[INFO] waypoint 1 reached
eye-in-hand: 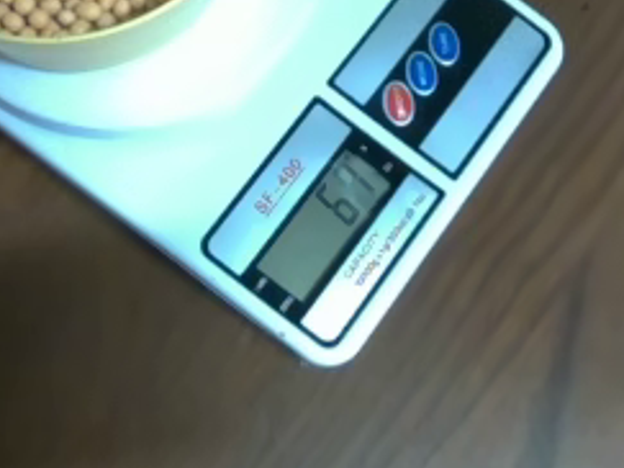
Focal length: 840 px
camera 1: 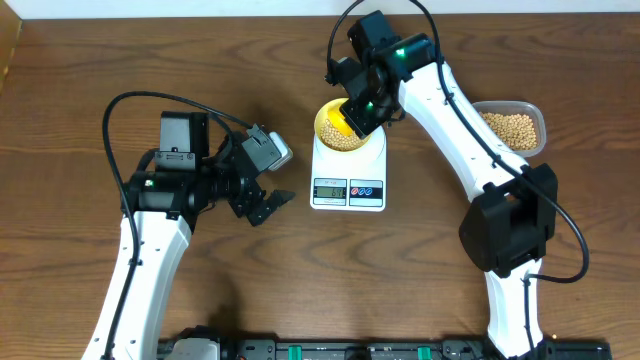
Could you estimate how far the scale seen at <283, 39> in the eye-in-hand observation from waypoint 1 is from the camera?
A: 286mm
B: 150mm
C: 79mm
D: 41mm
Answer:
A: 286mm
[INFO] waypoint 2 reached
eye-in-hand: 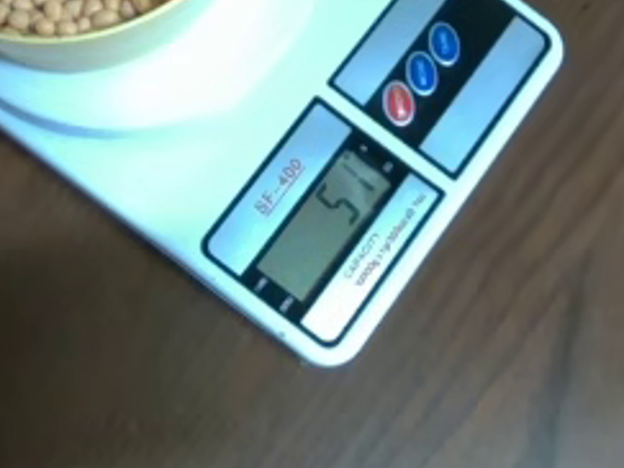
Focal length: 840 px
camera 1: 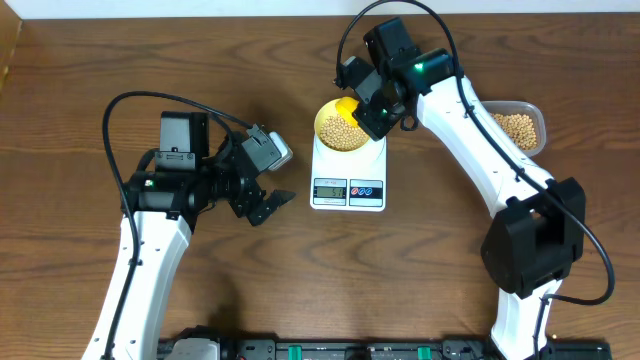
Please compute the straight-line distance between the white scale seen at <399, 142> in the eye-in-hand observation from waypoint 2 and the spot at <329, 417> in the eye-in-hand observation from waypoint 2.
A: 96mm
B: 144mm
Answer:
A: 96mm
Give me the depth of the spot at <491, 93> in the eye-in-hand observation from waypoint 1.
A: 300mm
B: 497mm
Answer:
A: 300mm
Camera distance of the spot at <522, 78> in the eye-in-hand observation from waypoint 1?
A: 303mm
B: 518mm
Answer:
A: 303mm
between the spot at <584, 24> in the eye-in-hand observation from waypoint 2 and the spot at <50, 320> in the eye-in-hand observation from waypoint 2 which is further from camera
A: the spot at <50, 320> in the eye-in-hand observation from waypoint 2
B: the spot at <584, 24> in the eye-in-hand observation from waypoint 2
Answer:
B: the spot at <584, 24> in the eye-in-hand observation from waypoint 2
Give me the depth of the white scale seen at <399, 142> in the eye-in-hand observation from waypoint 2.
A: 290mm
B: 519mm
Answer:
A: 290mm
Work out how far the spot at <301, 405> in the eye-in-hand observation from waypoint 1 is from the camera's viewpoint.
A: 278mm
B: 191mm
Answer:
A: 278mm
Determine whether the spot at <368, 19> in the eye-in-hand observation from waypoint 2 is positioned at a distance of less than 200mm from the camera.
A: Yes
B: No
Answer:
B: No
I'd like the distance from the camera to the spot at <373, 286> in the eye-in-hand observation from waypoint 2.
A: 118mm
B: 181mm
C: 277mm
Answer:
C: 277mm
